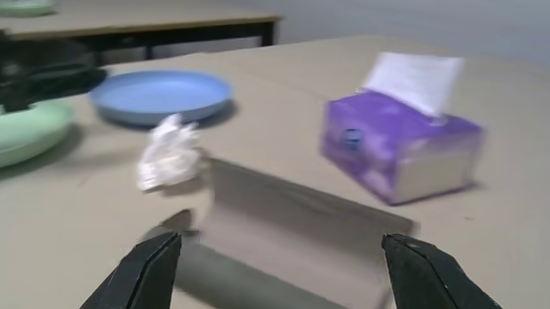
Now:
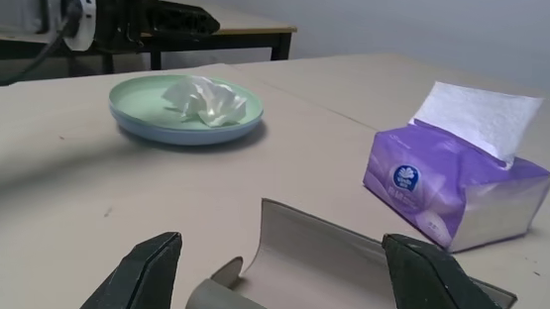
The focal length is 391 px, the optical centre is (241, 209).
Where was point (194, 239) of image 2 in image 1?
[154, 201]
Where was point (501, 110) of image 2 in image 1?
[433, 72]
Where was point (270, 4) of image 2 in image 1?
out of view
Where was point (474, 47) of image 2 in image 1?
[457, 23]
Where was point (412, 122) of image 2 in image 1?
[359, 90]
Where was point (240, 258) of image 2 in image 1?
[187, 211]
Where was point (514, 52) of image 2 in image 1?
[497, 26]
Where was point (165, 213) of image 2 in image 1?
[134, 183]
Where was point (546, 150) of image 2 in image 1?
[508, 114]
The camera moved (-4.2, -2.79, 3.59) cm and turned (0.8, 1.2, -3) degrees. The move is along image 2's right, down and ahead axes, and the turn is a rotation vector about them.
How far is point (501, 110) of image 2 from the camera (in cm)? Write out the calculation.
Match in image 1: (433, 72)
Lens distortion: small
Without the rotation = (433, 72) rotated by (-0.8, -1.2, 3) degrees = (429, 89)
Disparity in x = 429 - 501 = -72 px
Pixels from centre = 429 - 241 = 188 px
Depth = (focal length · move right - pixels from centre · move ahead) / disparity = (391 · (-4.2) - 188 · 3.59) / (-72) = (-1642.2 - 674.92) / (-72) = -2317.12 / (-72) = 32.2 cm
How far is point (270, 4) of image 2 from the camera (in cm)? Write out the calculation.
Match in image 1: out of view, so can't triangulate
Depth ≈ 184.4 cm
